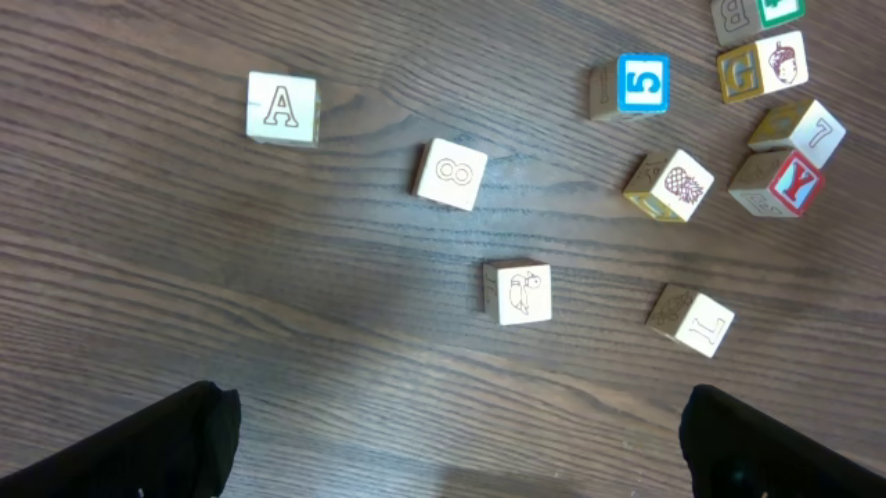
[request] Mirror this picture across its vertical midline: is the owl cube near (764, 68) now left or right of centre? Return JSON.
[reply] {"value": "left"}
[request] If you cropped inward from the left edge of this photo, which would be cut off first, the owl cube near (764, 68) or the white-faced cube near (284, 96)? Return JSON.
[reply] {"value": "the white-faced cube"}
